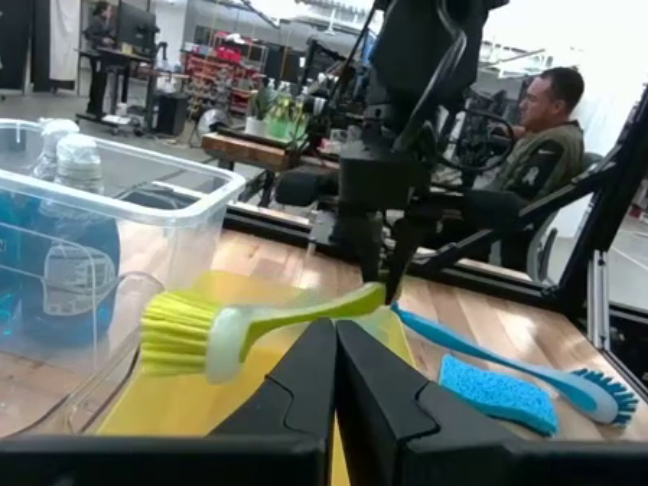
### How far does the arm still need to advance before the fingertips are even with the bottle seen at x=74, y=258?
~22.7 centimetres

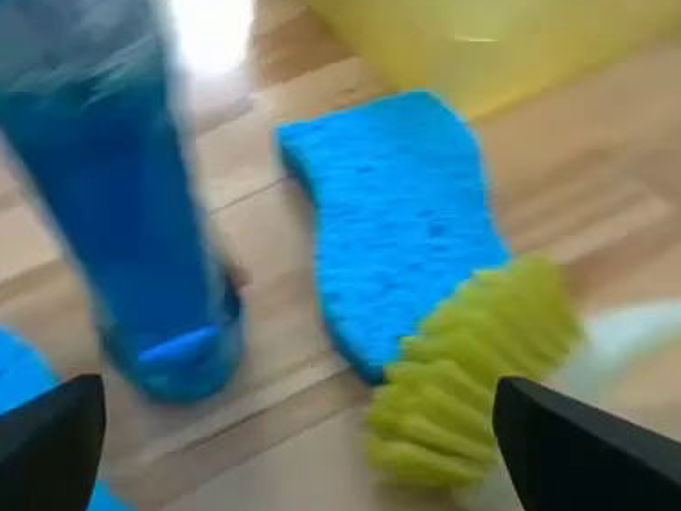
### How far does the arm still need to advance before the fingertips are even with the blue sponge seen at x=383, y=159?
~12.5 centimetres

